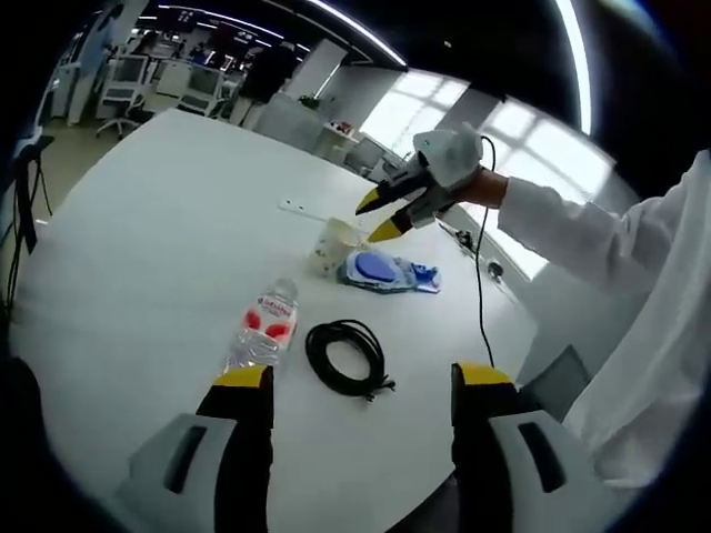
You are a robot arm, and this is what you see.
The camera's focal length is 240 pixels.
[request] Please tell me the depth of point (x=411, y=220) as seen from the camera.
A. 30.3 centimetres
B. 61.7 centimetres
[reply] A
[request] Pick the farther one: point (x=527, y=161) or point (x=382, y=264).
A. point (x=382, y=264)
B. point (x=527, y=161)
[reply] B
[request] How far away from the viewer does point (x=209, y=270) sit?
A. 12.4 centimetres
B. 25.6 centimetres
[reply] B
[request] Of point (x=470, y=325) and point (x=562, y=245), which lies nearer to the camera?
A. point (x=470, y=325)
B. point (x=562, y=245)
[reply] B
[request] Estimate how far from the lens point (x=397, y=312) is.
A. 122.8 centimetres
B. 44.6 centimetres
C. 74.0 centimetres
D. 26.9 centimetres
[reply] B
